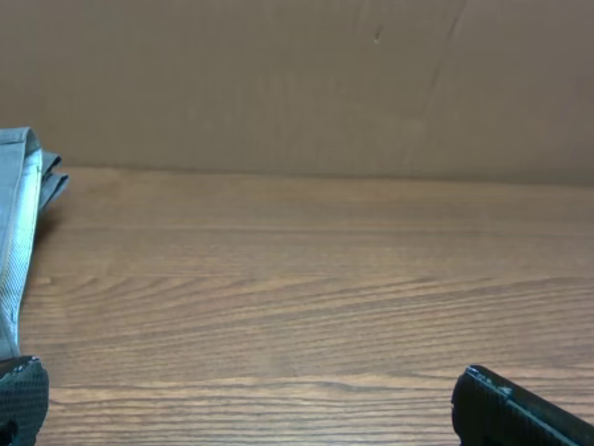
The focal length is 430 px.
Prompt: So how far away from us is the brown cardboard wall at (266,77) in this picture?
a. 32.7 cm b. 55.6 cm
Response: b

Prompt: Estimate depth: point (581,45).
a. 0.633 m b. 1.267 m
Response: a

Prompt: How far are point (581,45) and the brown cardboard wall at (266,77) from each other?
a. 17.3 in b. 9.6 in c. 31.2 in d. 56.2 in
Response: a

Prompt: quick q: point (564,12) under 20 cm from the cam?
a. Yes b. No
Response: b

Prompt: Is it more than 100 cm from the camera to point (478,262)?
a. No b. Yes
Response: a

